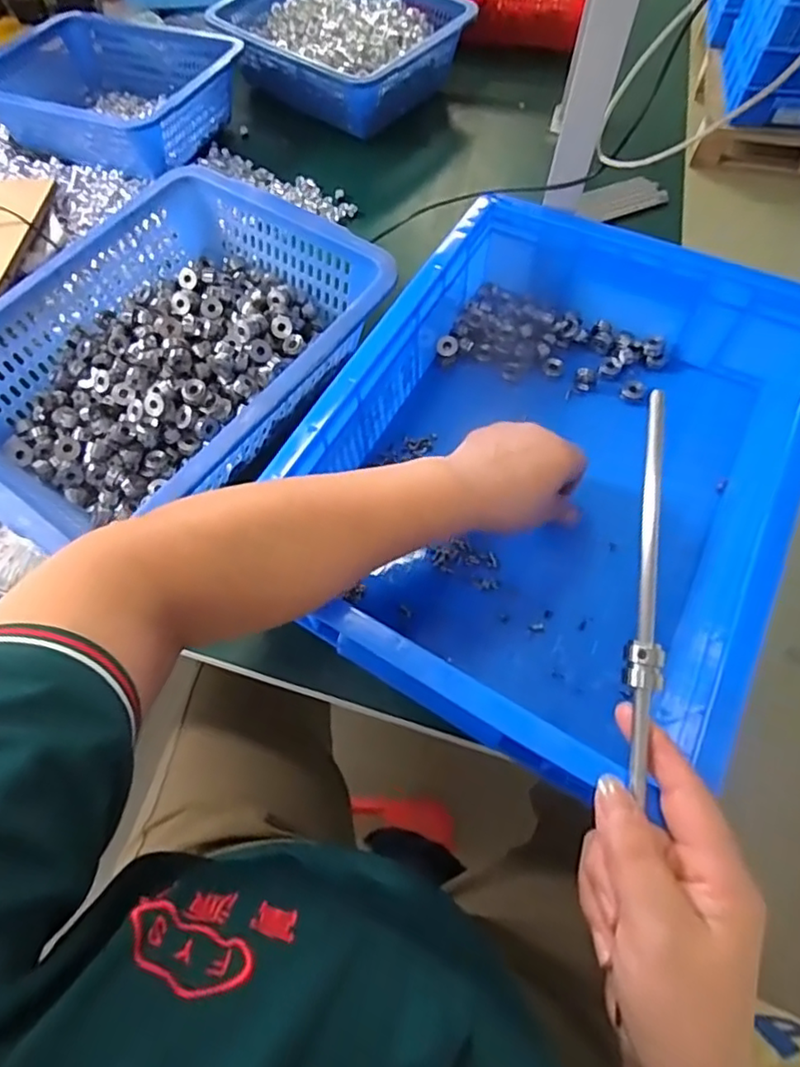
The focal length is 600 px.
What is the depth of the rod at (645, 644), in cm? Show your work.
Endpoints: (650, 391), (645, 806)
Actual size ≈ 21.9 cm
Size in pixels = √((650 - 645)² + (806 - 391)²) = 415 px
Distance from the camera = focal length · actual size / size in pixels = 600 · 21.9 / 415 = 31.7 cm
